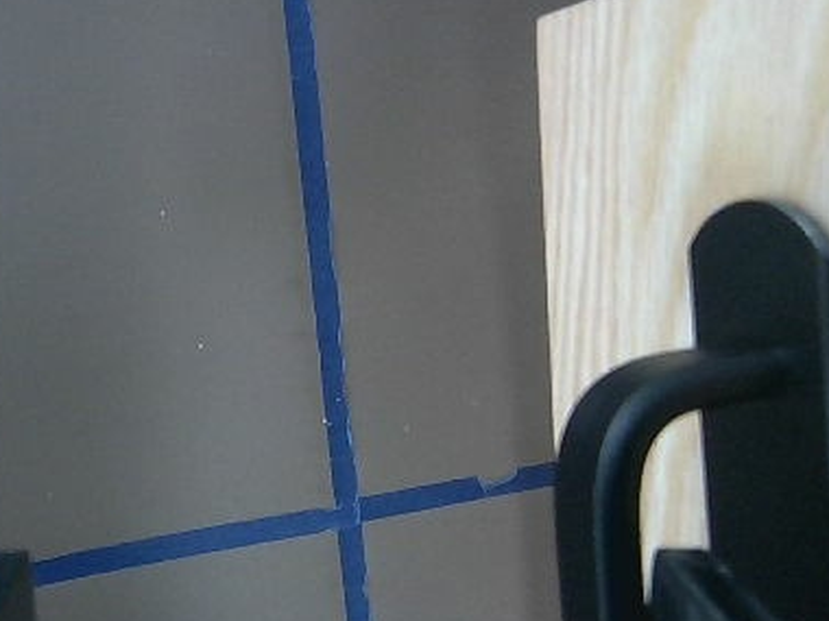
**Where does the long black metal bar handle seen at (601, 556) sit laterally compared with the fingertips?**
right 0.036 m

